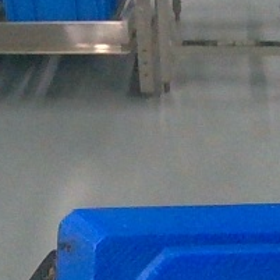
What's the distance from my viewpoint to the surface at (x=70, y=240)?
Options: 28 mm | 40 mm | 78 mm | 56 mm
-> 78 mm
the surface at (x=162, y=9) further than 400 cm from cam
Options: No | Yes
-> No
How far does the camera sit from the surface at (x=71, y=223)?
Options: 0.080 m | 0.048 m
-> 0.080 m
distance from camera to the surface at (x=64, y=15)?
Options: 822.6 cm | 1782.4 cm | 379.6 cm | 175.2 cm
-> 175.2 cm
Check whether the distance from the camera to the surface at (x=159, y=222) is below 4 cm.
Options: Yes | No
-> No
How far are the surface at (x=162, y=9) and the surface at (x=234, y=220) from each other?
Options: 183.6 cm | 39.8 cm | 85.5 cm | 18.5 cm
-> 183.6 cm
